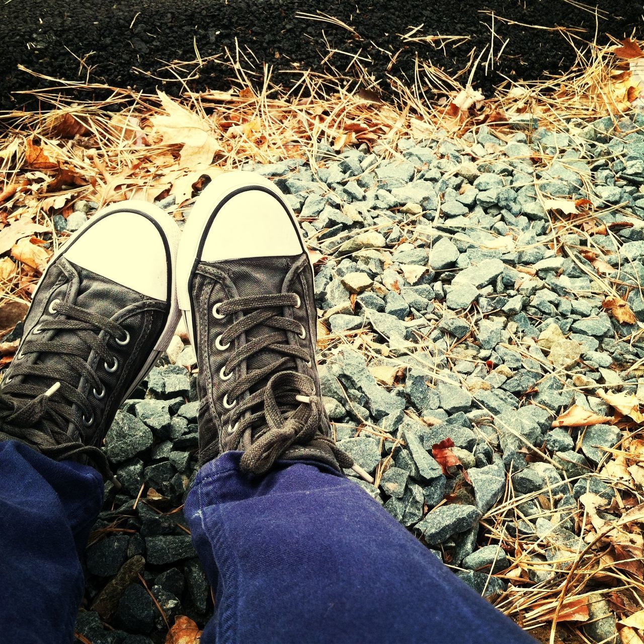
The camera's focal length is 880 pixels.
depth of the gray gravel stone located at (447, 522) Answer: About 58.5 centimeters
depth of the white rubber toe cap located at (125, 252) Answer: About 67.4 centimeters
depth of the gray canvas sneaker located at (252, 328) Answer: About 64.1 centimeters
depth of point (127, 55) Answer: About 88.9 centimeters
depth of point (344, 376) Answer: About 66.5 centimeters
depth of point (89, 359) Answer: About 63.2 centimeters
